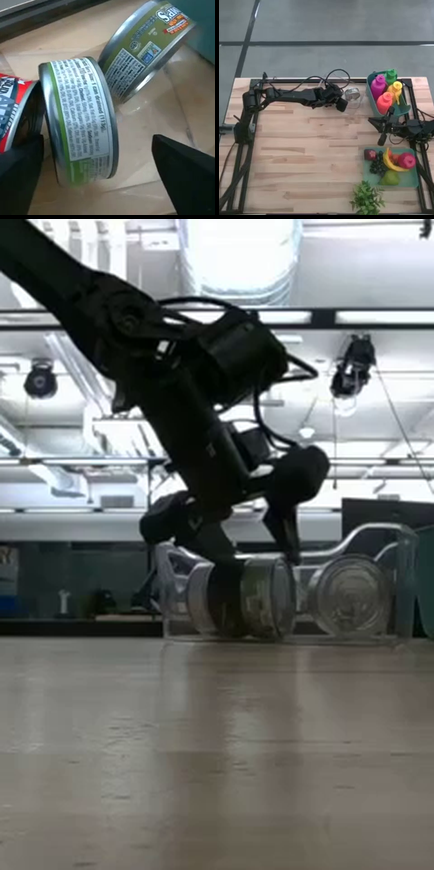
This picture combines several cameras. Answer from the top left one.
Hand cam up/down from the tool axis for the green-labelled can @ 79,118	Up.
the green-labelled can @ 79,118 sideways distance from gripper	Left: 11 millimetres.
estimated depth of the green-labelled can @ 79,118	88 millimetres.
